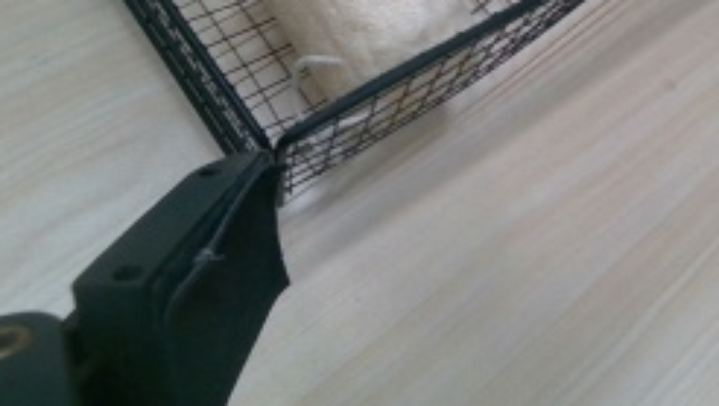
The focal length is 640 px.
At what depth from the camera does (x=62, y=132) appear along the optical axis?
23.7 cm

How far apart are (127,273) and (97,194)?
0.579ft

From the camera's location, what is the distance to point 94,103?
0.791ft

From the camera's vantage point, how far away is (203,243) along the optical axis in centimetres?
7.8

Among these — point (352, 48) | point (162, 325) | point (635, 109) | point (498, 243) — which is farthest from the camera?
point (635, 109)

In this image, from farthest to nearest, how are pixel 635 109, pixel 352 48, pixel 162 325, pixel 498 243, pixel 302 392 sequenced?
pixel 635 109 → pixel 498 243 → pixel 302 392 → pixel 352 48 → pixel 162 325

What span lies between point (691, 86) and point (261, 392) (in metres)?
0.229

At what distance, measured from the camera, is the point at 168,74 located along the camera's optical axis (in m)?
0.247

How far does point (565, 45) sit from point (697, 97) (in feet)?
0.229

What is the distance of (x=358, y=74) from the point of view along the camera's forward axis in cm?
20.1

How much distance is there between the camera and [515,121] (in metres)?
0.262

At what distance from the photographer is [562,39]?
0.275 metres

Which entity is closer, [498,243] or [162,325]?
[162,325]

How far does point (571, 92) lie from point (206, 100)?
0.152 metres

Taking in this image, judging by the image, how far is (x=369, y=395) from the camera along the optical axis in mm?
232

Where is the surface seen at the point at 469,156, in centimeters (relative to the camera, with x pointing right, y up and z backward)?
(4.5, 1.9, -25.6)

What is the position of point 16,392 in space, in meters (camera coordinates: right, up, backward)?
(-0.029, -0.016, -0.061)

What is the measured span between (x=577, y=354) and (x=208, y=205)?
201 millimetres

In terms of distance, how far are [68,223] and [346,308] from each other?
98mm

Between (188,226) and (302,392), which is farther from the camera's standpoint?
(302,392)

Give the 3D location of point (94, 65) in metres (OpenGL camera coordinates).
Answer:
(-0.096, 0.051, -0.244)

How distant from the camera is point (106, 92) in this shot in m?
0.242
